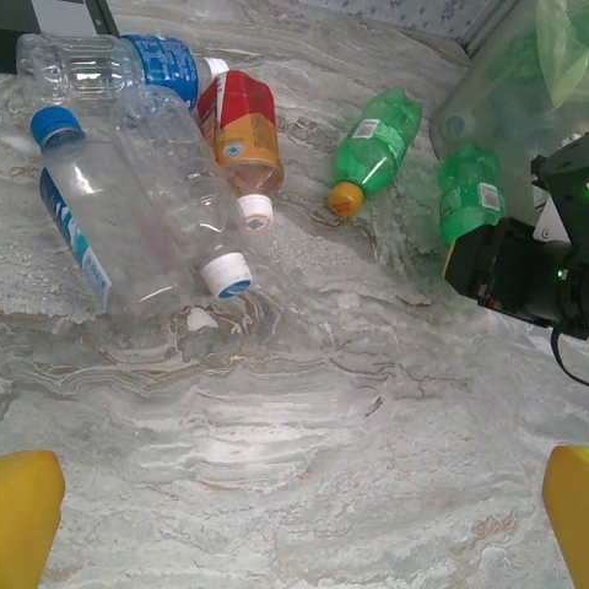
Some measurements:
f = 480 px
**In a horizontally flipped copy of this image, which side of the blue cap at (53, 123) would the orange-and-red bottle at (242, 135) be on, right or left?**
left

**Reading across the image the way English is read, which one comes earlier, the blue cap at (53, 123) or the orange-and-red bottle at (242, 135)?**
the blue cap

